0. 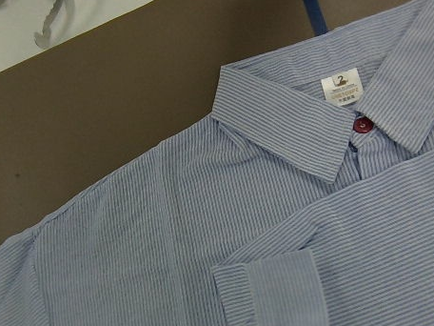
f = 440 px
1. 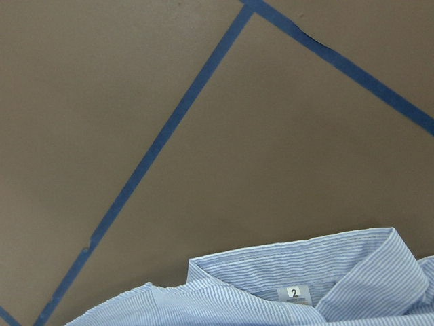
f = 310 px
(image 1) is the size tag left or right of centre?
Right.

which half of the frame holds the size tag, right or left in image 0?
Right.

